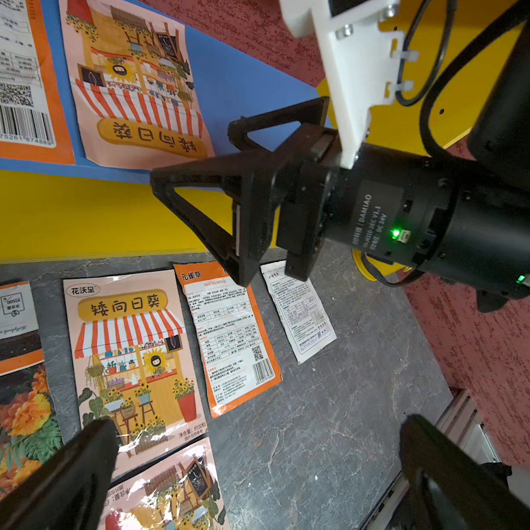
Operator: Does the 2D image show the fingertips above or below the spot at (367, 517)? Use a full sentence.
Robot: In the 2D image, the fingertips are above the spot at (367, 517).
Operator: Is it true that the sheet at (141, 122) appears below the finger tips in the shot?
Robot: No.
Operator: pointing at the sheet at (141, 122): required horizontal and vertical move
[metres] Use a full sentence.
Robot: Lining up the fingers on the sheet at (141, 122) means moving them 0.091 m to the left and 0.074 m up.
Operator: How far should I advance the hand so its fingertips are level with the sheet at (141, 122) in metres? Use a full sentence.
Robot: The axial distance from the jaws to the sheet at (141, 122) is 0.194 m.
